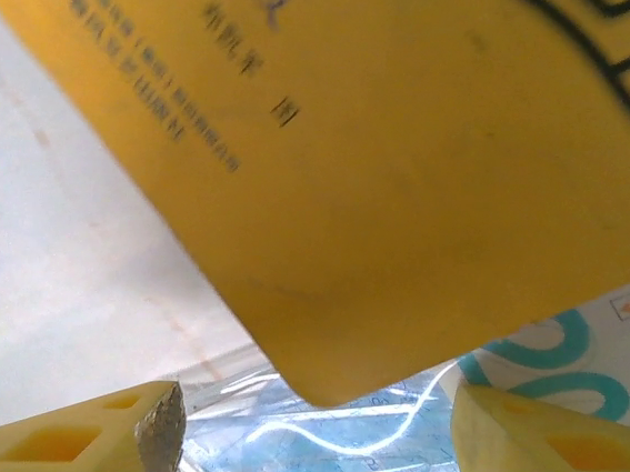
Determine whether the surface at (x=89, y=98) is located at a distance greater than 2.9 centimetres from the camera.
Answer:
Yes.
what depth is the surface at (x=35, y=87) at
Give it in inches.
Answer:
3.7 inches.
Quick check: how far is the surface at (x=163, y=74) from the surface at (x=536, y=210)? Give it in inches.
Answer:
2.2 inches.
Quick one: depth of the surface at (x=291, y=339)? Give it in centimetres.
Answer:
7.9 centimetres.
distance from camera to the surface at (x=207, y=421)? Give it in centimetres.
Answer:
12.9 centimetres.
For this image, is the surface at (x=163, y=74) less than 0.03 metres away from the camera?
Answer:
No.
